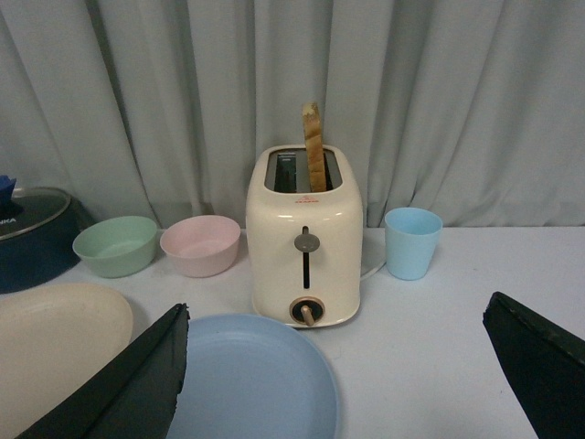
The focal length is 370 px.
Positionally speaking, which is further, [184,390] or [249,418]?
[184,390]

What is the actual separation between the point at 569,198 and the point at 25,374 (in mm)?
783

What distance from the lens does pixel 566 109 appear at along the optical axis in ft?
1.636

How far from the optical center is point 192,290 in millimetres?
495

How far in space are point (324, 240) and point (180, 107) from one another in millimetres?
275

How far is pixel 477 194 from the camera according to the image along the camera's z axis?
576mm

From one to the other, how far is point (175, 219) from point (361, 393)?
15.99 inches

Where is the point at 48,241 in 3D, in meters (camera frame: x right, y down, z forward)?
(-0.338, 0.025, 0.500)

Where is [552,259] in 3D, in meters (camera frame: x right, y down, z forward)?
(0.393, 0.053, 0.546)

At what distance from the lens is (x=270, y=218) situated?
358 mm

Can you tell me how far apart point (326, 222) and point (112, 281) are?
341 millimetres

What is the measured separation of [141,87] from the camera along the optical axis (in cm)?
48.6

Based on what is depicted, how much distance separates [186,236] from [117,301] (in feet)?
0.513

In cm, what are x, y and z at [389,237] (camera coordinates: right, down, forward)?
(13.0, 1.8, 48.7)

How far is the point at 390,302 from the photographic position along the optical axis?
471 millimetres

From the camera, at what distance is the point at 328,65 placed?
465 millimetres

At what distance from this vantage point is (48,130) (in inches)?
20.37

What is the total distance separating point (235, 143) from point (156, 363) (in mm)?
460

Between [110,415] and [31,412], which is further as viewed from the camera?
[31,412]

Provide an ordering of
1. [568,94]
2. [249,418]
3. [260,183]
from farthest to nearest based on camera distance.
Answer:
[568,94] > [260,183] > [249,418]

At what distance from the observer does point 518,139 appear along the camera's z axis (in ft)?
1.717

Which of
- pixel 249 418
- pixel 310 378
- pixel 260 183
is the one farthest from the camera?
pixel 260 183

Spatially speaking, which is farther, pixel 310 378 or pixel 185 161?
pixel 185 161
